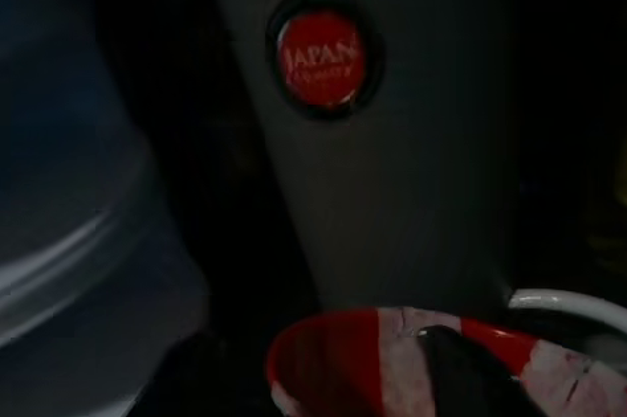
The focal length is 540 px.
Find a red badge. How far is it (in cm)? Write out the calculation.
Pixel: (322, 56)
Endpoints: (318, 11), (325, 109)
Size in pixels = √((325 - 318)² + (109 - 11)²) = 98 px
Physical size ≈ 3.3 cm
Depth = focal length × physical size / size in pixels = 540 × 3.3 / 98 = 18.2 cm
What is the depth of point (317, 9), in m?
0.181
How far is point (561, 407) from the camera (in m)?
0.167
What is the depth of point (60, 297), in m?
0.242
